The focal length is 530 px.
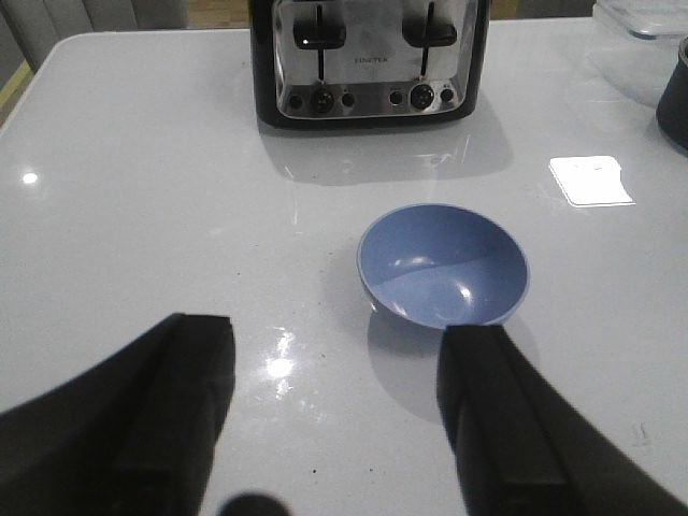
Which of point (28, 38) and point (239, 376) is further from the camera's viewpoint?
point (28, 38)

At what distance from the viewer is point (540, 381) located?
92 mm

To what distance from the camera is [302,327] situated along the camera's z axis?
43.8 cm

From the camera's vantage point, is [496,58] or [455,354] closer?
[455,354]

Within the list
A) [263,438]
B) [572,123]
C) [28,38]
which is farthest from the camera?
[28,38]

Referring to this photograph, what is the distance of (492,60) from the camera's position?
77.1 cm

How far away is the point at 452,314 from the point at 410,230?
0.081m

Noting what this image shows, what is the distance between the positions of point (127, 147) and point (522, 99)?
498mm

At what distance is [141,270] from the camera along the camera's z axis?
0.481 m

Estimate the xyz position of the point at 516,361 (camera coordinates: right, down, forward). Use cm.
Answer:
(3.1, 2.3, 9.7)

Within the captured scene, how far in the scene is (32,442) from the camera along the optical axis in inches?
2.69

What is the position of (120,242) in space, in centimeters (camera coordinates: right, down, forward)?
(-21.4, 0.8, 50.6)

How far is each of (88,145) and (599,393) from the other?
0.577 m

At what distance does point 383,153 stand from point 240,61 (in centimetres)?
29.1

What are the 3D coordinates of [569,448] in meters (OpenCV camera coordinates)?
(0.032, 0.031, 0.076)

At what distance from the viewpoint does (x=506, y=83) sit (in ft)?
2.376

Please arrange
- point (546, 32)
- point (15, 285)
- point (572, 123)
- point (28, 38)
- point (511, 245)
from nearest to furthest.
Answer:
point (511, 245)
point (15, 285)
point (572, 123)
point (546, 32)
point (28, 38)

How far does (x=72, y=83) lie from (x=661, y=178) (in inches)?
29.03

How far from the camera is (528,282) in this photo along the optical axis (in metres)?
0.396

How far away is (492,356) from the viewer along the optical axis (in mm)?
99

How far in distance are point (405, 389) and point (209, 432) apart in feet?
1.065

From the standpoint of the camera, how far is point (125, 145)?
615 millimetres

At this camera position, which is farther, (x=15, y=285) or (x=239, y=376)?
(x=15, y=285)
